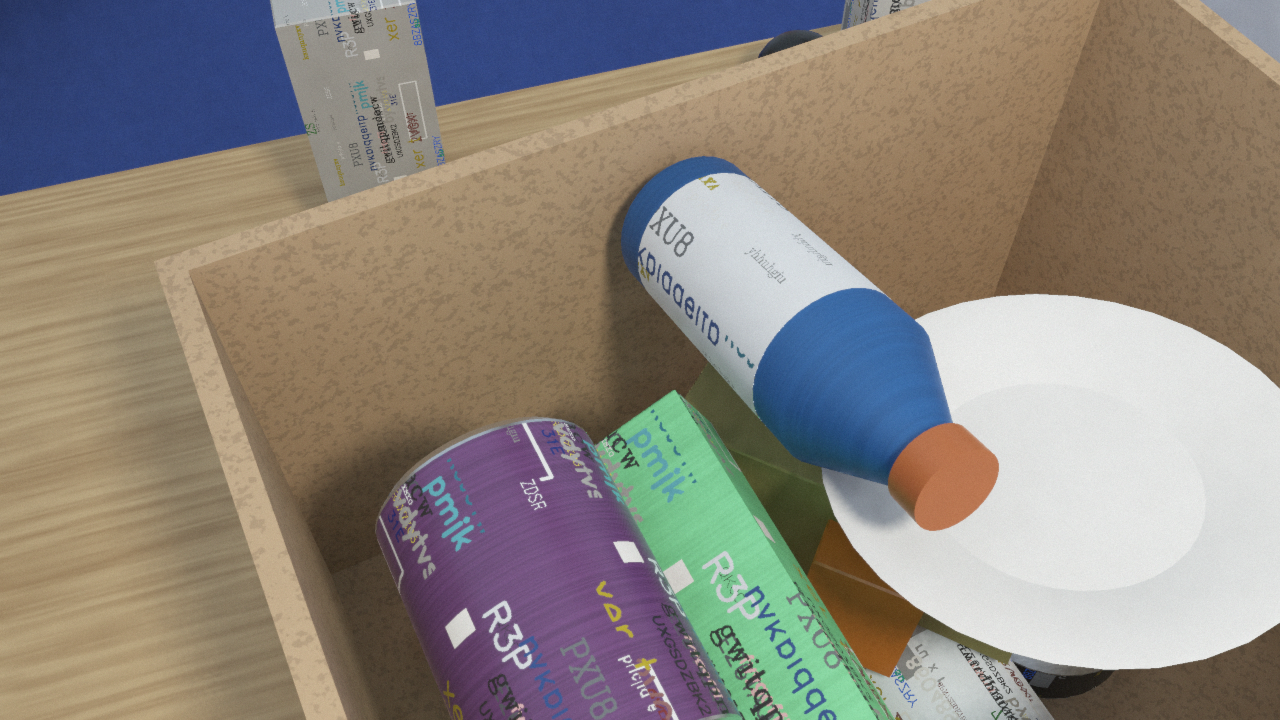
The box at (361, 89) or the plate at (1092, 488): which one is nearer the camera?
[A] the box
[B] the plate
[B] the plate
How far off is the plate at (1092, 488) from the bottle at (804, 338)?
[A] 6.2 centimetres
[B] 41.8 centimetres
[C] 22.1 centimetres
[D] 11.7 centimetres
[D] 11.7 centimetres
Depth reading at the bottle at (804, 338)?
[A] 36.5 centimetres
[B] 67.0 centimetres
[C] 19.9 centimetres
[A] 36.5 centimetres
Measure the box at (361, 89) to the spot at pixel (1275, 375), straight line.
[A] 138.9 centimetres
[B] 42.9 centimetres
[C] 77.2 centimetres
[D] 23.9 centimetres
[B] 42.9 centimetres
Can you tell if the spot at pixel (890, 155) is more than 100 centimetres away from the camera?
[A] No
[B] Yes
[A] No
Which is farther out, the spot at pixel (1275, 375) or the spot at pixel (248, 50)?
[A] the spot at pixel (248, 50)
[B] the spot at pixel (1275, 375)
[A] the spot at pixel (248, 50)
